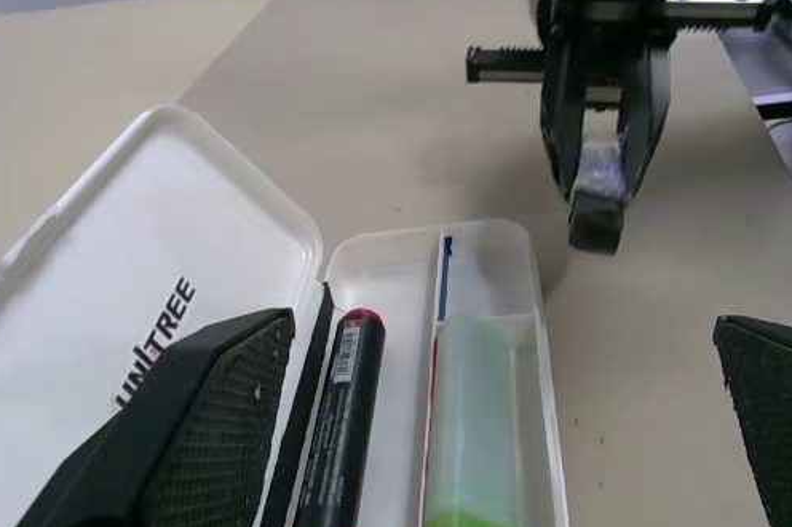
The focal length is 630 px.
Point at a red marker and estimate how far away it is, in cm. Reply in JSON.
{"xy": [324, 505], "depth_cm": 18.4}
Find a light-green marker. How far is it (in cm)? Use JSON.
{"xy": [475, 499], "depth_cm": 17.7}
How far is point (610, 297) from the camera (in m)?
0.251
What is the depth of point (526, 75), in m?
0.261
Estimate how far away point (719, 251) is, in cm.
26.2
